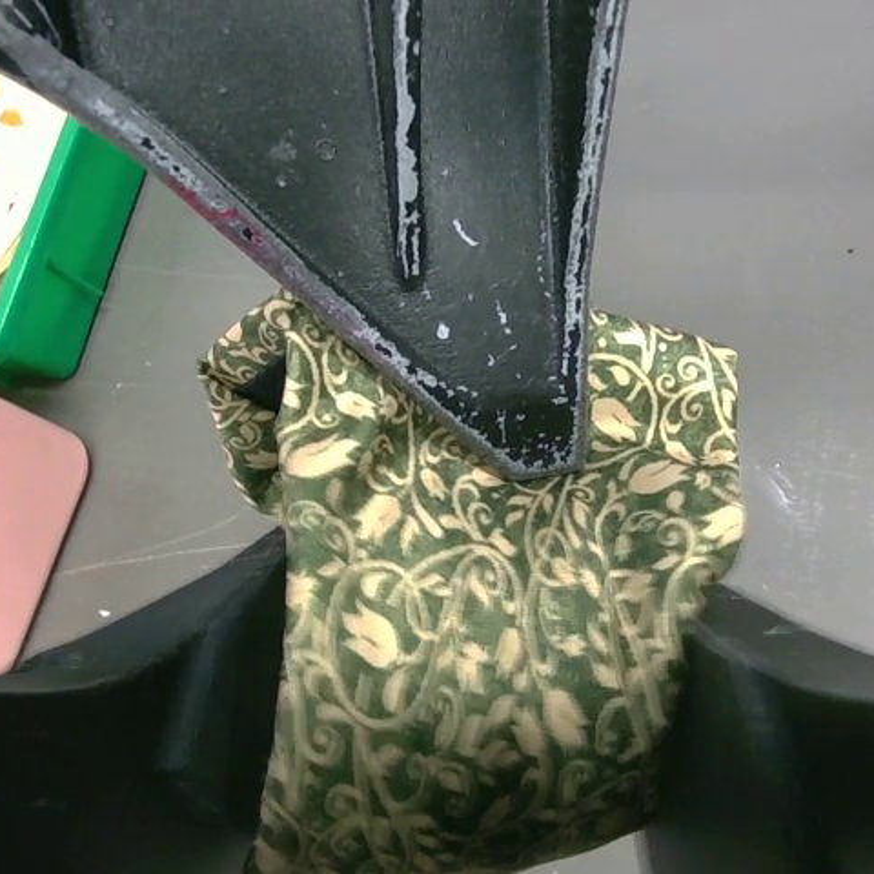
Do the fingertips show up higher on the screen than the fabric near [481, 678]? yes
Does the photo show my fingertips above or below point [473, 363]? below
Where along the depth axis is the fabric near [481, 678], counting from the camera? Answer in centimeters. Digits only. 8
